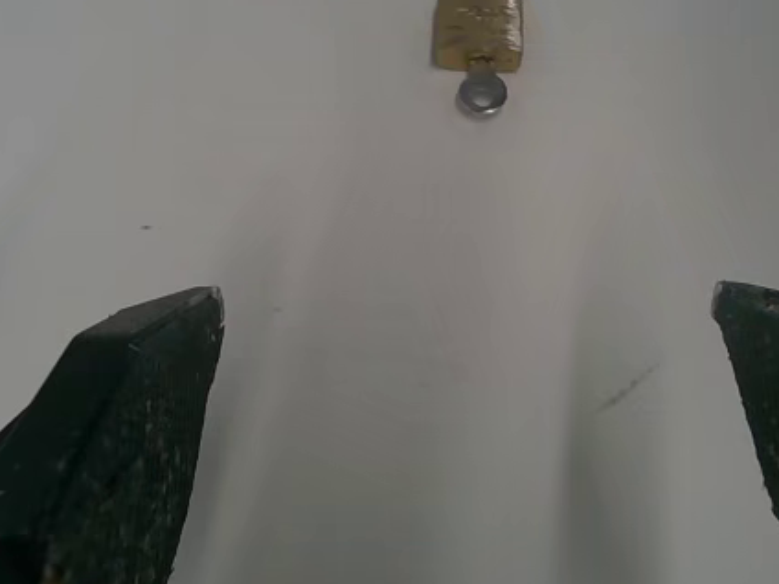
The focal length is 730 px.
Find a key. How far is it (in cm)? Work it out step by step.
Position in the image: (482, 96)
Edges: (470, 113), (495, 72)
Apparent size = √((495 - 470)² + (113 - 72)²) = 48 px
True size ≈ 1.2 cm
Depth = focal length × true size / apparent size = 730 × 1.2 / 48 = 18.2 cm
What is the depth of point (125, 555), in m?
0.07
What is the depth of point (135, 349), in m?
0.07
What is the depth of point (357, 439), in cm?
14.4
